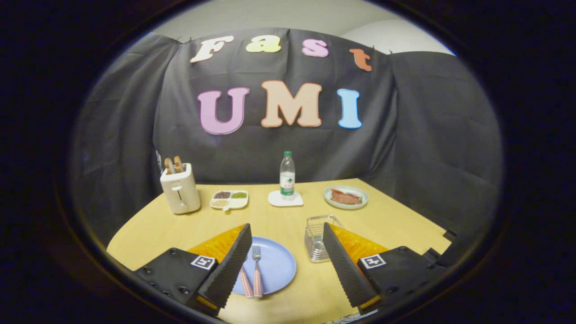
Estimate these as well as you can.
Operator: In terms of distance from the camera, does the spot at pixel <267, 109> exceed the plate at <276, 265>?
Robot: Yep
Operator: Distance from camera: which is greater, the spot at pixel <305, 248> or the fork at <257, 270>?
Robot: spot at pixel <305, 248>
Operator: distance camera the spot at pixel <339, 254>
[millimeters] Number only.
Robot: 86
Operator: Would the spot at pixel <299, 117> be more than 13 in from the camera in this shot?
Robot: Yep
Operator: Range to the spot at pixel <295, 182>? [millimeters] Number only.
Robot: 884
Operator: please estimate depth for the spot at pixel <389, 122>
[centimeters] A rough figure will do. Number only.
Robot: 82
